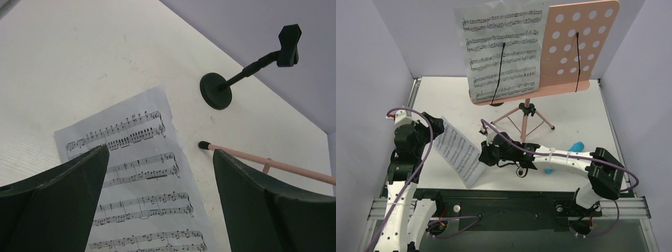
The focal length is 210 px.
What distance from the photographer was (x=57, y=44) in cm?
38.4

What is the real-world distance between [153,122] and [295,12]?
52.9 centimetres

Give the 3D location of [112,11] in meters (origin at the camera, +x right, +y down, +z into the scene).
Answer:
(-0.126, -0.268, 0.471)

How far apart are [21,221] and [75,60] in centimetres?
38.9

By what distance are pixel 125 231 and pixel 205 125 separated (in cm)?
32.2

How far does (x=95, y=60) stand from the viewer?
416 mm

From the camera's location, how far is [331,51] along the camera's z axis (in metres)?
0.592

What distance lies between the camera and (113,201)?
0.292 metres

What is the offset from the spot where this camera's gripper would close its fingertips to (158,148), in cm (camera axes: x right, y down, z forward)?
(-0.5, 0.8, 10.4)

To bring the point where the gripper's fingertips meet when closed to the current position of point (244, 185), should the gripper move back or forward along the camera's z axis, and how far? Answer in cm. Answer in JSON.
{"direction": "back", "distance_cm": 5.9}

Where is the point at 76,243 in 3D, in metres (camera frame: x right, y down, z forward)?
(-0.045, 0.057, 0.101)

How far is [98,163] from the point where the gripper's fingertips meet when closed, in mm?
43

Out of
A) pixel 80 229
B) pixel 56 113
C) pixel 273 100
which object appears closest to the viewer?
pixel 80 229

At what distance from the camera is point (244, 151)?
0.576 m

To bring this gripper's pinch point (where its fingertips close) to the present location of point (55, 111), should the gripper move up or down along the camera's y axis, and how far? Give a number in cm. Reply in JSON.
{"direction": "up", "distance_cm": 4.6}

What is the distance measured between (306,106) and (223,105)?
0.463m

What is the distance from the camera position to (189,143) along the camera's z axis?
48.3 centimetres

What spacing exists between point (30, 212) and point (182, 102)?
456 mm

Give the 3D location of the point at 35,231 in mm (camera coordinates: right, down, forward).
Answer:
(-46, 36, 71)

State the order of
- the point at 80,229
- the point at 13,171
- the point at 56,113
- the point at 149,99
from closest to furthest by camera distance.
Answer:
the point at 80,229
the point at 149,99
the point at 13,171
the point at 56,113

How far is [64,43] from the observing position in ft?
1.287

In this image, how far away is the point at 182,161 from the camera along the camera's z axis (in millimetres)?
247

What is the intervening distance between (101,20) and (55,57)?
0.144 m

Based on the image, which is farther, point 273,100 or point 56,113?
point 273,100

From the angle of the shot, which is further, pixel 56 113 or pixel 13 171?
pixel 56 113

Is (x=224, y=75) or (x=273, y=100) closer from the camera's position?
(x=224, y=75)

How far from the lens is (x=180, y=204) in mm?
253
